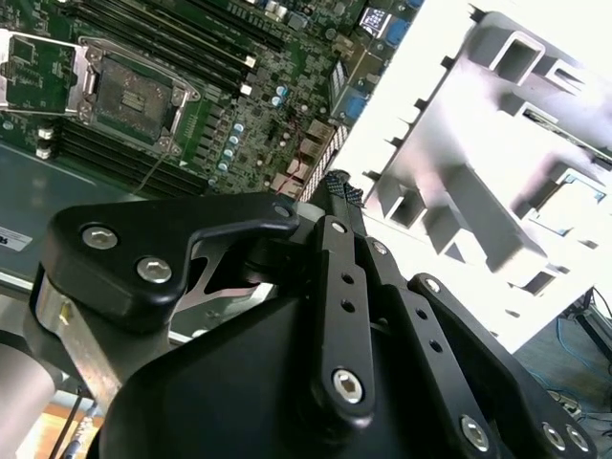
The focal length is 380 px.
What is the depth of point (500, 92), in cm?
32.7
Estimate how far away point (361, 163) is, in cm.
37.3
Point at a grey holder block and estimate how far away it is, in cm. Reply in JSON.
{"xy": [507, 52], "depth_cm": 29.7}
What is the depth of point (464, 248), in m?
0.414
